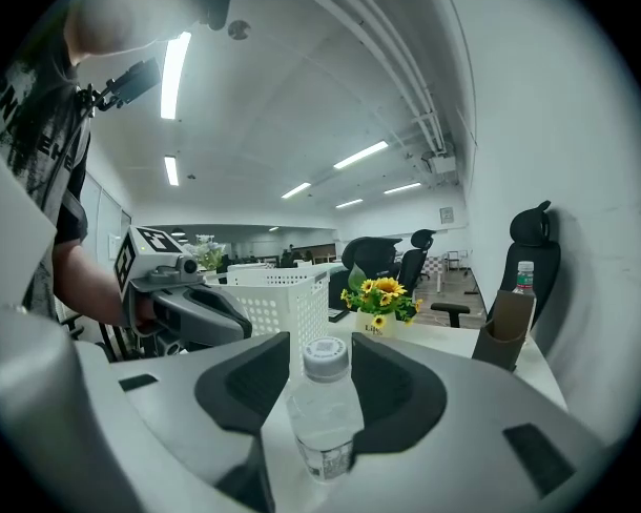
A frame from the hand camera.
Can you tell if the surface at 417,202 is more than 900 centimeters away from the camera?
Answer: no
Quick one: depth of the surface at 464,266 (centimetres)? Digits only.
Answer: 449
Can you measure the surface at 453,217 to the surface at 350,203 (centimetres)? Digits only.
Answer: 406
Estimate the distance from the camera to the surface at 453,217. Measure in centimetres. Digits only.
Answer: 455
